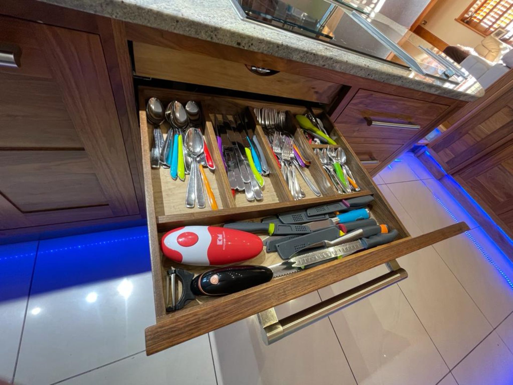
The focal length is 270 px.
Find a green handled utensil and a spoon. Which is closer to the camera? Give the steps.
Green handled utensil: at (253, 165), depth ≈ 61.5 cm
Spoon: at (194, 171), depth ≈ 55.4 cm
Compare the depths: 55.4 < 61.5
Answer: spoon
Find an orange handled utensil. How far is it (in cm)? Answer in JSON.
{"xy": [208, 189], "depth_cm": 53.7}
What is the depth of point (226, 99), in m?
0.66
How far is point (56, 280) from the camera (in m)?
0.86
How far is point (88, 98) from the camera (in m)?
0.50
